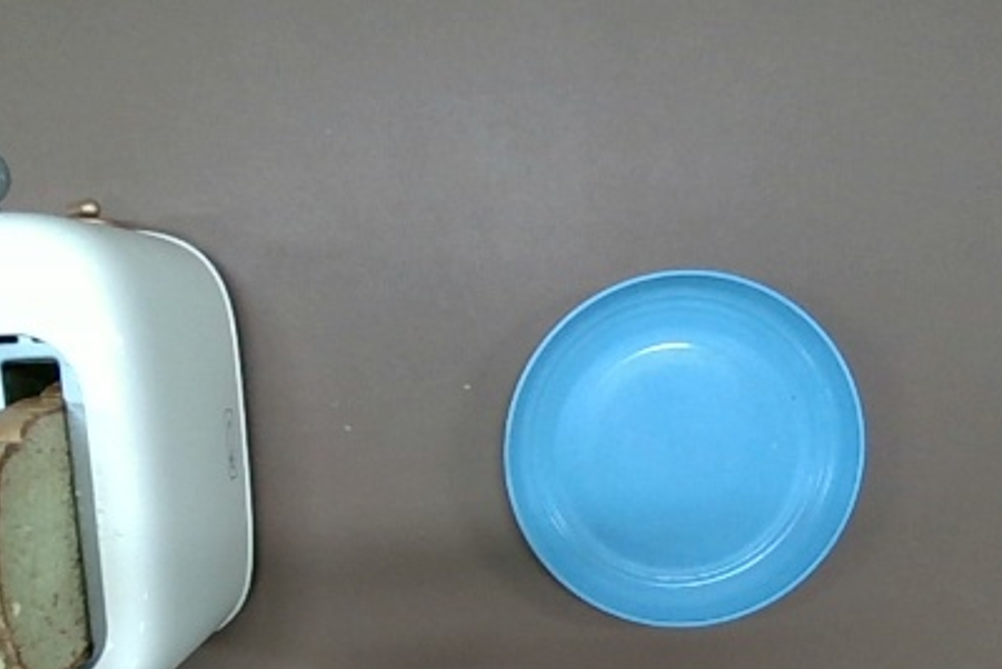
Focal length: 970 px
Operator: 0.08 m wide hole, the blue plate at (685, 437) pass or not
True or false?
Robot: false
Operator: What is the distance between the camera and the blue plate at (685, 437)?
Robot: 55.2 cm
